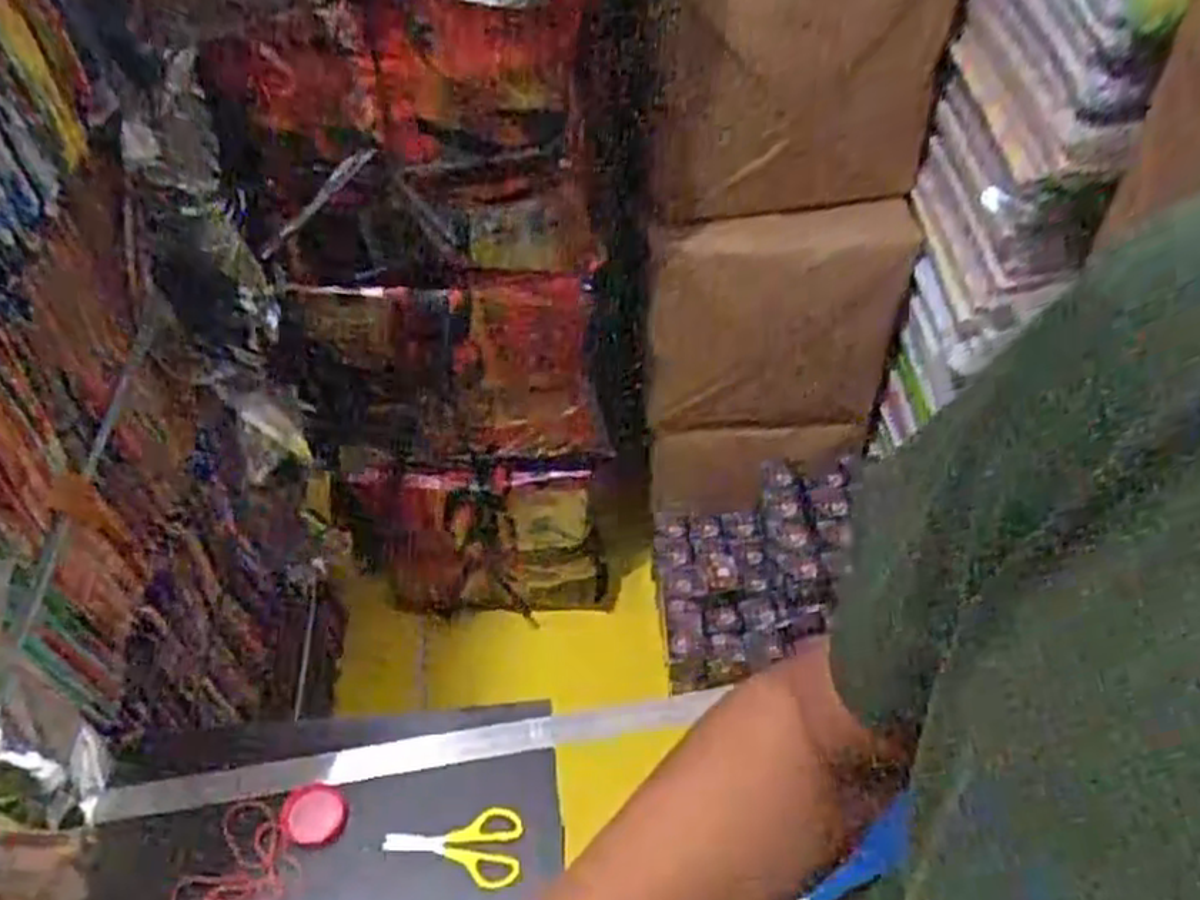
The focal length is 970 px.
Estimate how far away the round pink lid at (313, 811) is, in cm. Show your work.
Edge pixels: (278, 816), (348, 815)
Actual span ≈ 6.1 cm
Apparent span = √((348 - 278)² + (816 - 815)²) = 70 px
Distance from the camera = focal length · actual span / apparent span = 970 · 6.1 / 70 = 84.5 cm
